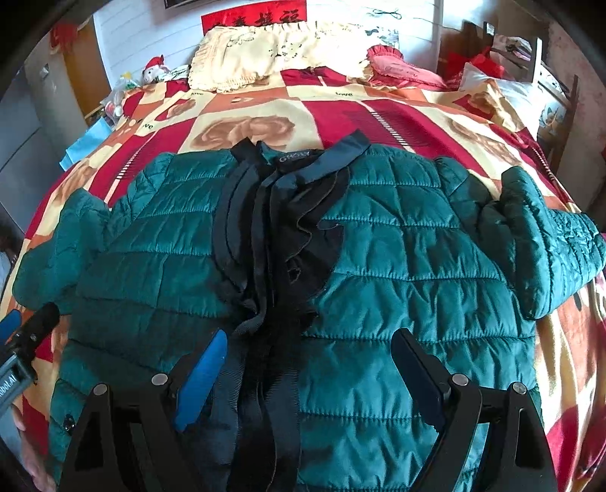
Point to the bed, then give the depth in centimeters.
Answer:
(435, 113), 39.4 centimeters

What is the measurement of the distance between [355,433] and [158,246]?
0.695 ft

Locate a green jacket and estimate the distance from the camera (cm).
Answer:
(397,265), 17.1 cm

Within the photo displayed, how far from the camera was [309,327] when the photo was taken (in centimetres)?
14.3

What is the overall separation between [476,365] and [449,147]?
341 mm

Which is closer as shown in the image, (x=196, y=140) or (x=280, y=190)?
(x=280, y=190)

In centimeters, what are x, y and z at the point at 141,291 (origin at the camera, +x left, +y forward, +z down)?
(13.5, 15.9, 1.9)

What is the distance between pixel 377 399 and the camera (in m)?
0.12

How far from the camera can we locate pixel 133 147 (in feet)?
1.34

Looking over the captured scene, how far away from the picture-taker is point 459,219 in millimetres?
183

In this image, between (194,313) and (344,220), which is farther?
(344,220)

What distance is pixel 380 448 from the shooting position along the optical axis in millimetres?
97

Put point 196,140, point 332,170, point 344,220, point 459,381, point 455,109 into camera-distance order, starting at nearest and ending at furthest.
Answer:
point 459,381 → point 344,220 → point 332,170 → point 196,140 → point 455,109

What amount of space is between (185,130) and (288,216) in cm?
41.9

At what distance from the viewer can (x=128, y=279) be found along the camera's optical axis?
0.541ft

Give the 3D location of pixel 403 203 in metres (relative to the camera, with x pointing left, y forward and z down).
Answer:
(-0.091, 0.199, -0.061)

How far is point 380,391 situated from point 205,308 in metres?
0.13

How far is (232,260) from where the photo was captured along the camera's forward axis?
0.17m

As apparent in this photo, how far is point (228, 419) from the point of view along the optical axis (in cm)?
10.9
